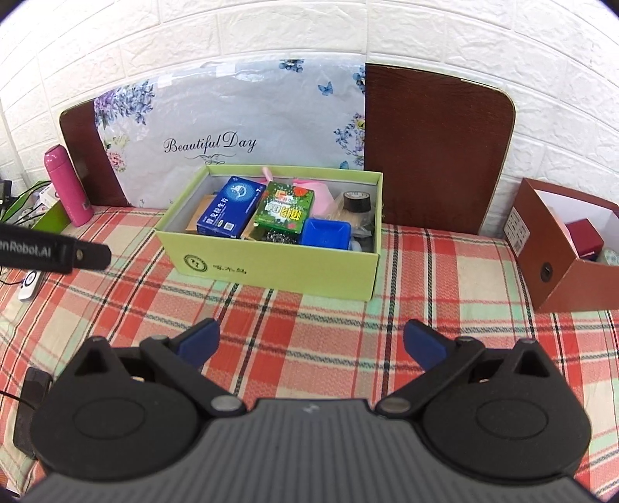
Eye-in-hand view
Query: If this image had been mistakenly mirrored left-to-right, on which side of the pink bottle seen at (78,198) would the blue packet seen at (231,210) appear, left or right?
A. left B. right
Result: A
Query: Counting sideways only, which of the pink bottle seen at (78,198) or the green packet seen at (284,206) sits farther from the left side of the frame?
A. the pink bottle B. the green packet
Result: B
